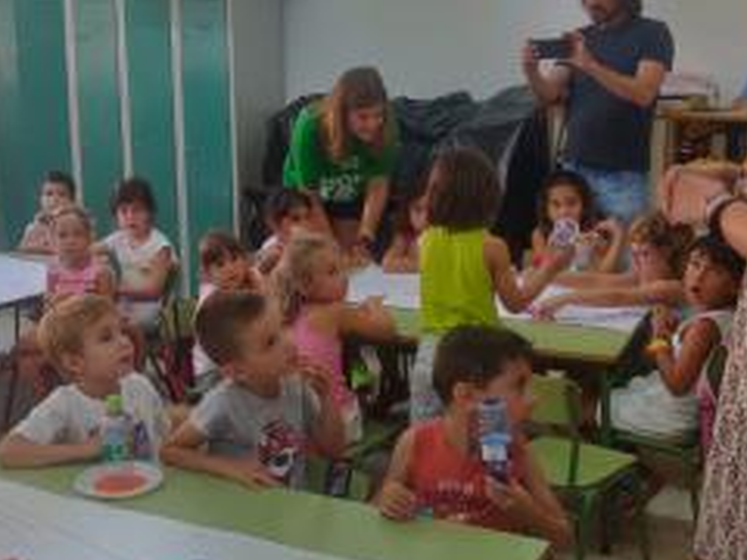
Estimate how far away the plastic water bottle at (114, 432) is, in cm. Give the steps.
Edge pixels: (116, 393), (116, 462)
True span: about 12.6 cm
Span in pixels = 462 - 393 = 69 px
Focal length: about 1100 px
Depth = focal length * true span / span in pixels = 1100 * 12.6 / 69 = 200.9 cm
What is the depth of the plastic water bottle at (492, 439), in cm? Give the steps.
Edge pixels: (493, 397), (496, 480)
True span: about 14.7 cm
Span in pixels = sqrt((496 - 493)^2 + (480 - 397)^2) = 83 px
Depth = focal length * true span / span in pixels = 1100 * 14.7 / 83 = 194.8 cm
